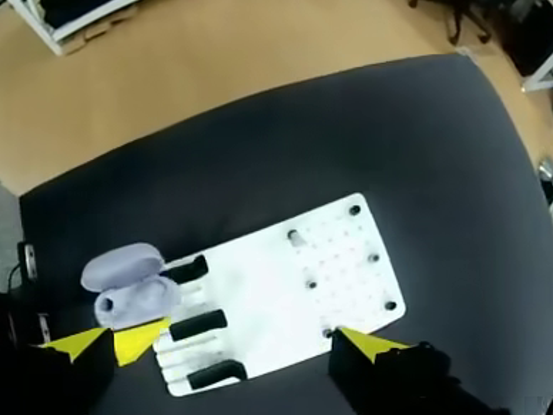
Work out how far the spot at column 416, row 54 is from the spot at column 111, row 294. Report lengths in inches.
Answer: Roughly 68.6 inches.
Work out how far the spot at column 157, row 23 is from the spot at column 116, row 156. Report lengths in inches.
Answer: Roughly 58.3 inches.
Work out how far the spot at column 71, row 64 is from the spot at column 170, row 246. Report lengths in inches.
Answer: Roughly 66.8 inches.
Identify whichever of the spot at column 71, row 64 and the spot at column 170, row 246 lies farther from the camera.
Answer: The spot at column 71, row 64.
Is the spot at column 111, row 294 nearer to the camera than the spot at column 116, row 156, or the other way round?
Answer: The nearer one is the spot at column 111, row 294.
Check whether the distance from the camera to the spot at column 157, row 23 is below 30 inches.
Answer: No
